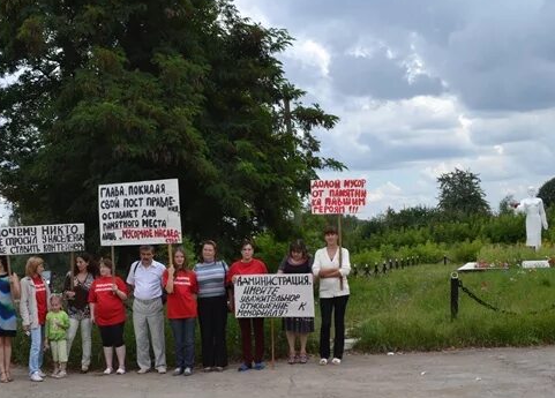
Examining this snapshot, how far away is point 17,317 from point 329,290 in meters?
4.94

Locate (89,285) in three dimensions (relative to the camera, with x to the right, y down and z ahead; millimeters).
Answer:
(-2849, 1311, 14327)

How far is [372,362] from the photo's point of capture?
13500 millimetres

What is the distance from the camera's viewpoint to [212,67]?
25.5 m

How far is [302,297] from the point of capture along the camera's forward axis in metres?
13.5

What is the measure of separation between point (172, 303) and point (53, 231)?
3.24 metres

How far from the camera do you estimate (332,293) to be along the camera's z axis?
535 inches

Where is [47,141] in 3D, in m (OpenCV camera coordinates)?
(-5.80, -1.46, 23.86)

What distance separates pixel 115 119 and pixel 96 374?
7.69 meters

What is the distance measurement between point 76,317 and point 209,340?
217 cm

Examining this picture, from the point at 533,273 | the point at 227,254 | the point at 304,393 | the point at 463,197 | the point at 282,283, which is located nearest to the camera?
the point at 304,393

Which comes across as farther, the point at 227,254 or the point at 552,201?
the point at 552,201

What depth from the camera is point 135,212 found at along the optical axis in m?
14.6

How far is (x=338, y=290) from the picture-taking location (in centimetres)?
1361

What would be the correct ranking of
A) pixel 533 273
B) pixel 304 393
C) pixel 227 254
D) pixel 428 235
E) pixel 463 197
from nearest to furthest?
pixel 304 393 < pixel 533 273 < pixel 227 254 < pixel 428 235 < pixel 463 197

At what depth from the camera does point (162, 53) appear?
23.2 m

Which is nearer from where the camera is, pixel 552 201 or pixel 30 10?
pixel 30 10

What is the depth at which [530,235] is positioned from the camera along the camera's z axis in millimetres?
28140

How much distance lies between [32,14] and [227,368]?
12.1 m

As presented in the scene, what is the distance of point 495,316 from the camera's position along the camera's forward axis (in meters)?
14.9

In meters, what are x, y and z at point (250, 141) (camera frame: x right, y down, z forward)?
(-0.70, -1.52, 24.96)

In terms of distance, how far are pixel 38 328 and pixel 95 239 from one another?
10.5 meters

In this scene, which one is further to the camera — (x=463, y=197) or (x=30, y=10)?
(x=463, y=197)
